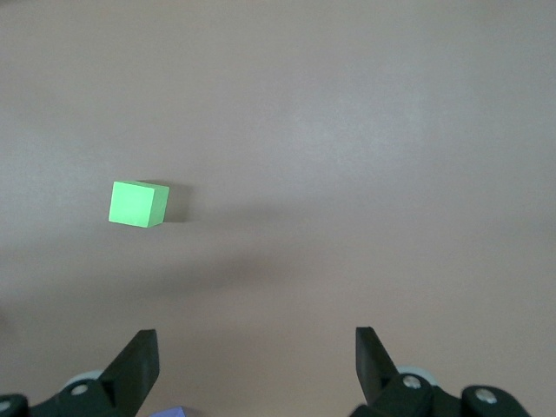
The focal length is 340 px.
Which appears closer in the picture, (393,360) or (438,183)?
(438,183)

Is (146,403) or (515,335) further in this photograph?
(146,403)

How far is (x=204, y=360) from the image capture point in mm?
569

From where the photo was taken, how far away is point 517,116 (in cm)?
50.5

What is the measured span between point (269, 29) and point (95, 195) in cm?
38.2

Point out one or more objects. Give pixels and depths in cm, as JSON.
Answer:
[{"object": "green block", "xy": [137, 204], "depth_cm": 47.2}]

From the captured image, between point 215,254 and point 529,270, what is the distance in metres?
0.50

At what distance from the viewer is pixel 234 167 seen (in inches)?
20.96

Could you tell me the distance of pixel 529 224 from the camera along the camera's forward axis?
0.52 meters

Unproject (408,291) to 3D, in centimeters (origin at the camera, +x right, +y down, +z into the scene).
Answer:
(20.8, 13.2, 54.2)

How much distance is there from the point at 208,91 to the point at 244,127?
78mm

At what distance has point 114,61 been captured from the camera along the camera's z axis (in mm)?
522

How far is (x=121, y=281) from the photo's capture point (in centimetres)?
56.0

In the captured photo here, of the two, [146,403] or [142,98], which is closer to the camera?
[142,98]

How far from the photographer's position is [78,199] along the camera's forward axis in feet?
1.80

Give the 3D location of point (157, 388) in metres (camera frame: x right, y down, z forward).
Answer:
(-0.213, 0.311, 0.578)

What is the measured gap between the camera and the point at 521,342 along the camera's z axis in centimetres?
54.3

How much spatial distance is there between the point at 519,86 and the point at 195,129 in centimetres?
49.9
